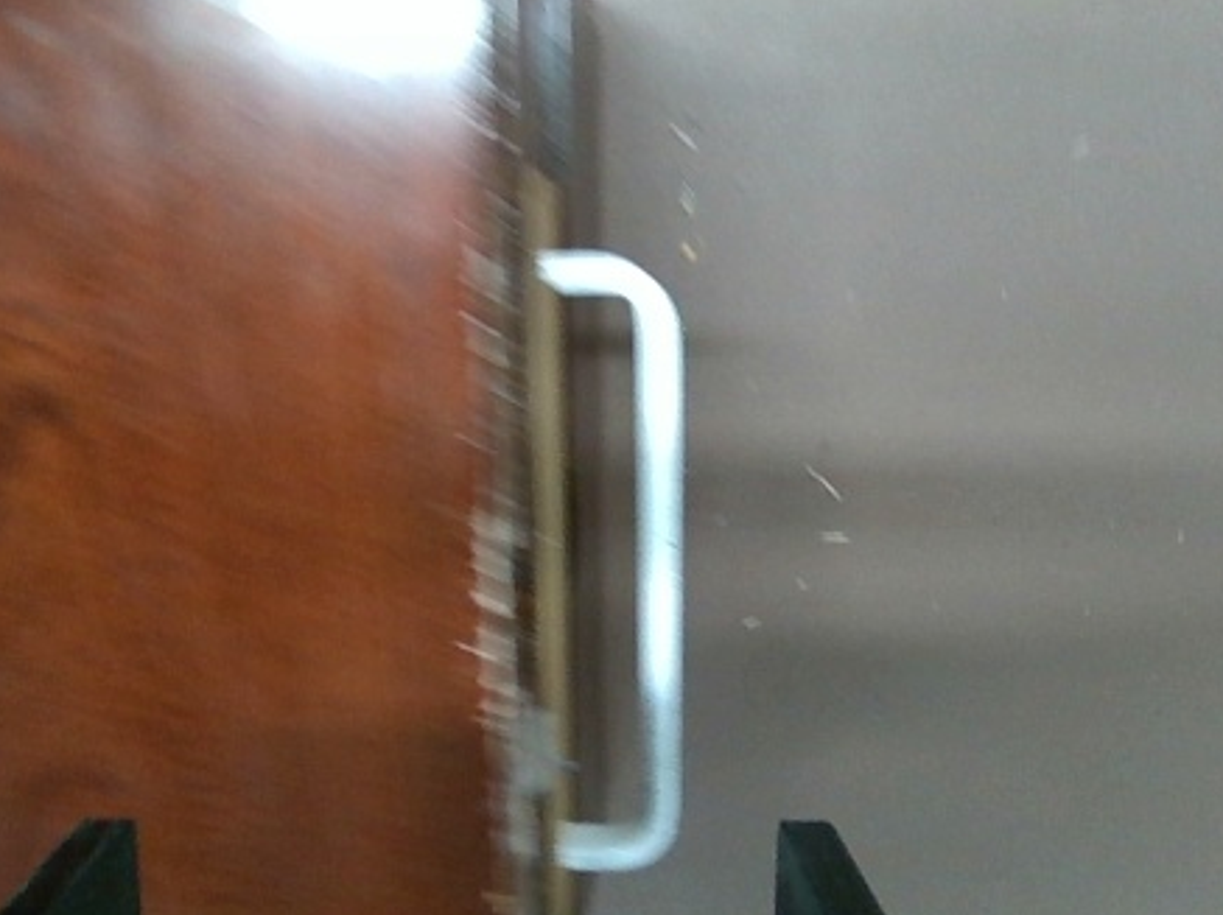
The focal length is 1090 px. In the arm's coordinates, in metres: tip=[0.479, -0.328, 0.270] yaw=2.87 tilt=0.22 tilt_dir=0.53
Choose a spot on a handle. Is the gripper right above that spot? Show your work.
Handle: pixel (659, 552)
Where the gripper would land: (539, 638)
Gap right in the picture ≈ 0.024 m
Gap up in the picture ≈ 0.004 m
Picture right, in the arm's axes = (cos(yaw), sin(yaw)) = (cos(2.87), sin(2.87)) = (-0.963, 0.268)
Picture up, in the arm's axes = (-sin(yaw), cos(yaw)) = (-0.268, -0.963)
Move = gap right * picture right + gap up * picture up = 0.024 * (-0.963, 0.268) + 0.004 * (-0.268, -0.963) = (-0.024, 0.003) m
Target = tip + move = (0.479, -0.328) + (-0.024, 0.003) = (0.455, -0.325) m
Distance to move = sqrt((-0.024)^2 + 0.003^2) = 0.024 m
Lined up (within 0.02 m)? 0.024 >= 0.02, so no
